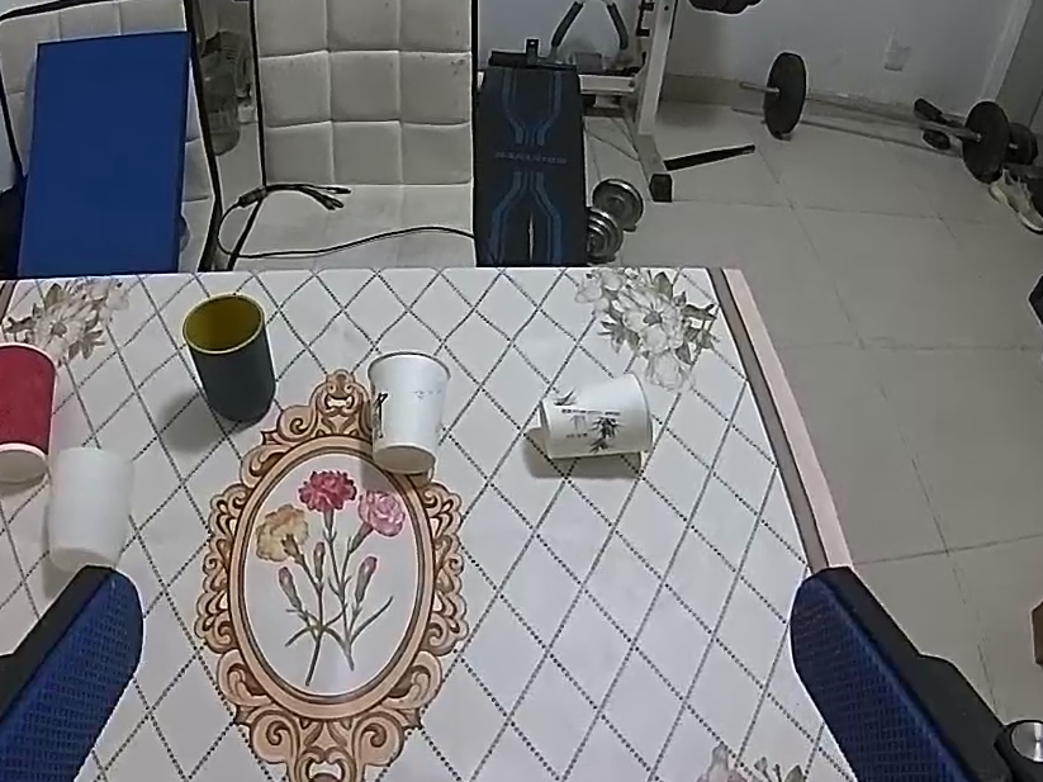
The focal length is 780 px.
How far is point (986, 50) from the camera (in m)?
2.461
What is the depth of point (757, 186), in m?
2.326
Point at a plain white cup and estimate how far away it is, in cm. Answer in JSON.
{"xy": [89, 506], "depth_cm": 59.1}
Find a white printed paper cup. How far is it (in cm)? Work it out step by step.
Pixel: (406, 411)
Edges: (408, 351), (408, 475)
Apparent size = 475 - 351 = 124 px
Actual size ≈ 10.8 cm
Distance = focal length × actual size / apparent size = 780 × 10.8 / 124 = 67.9 cm
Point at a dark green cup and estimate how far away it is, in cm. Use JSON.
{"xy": [228, 358], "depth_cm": 64.1}
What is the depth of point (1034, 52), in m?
2.372
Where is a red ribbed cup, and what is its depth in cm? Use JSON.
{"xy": [13, 408], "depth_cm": 63.3}
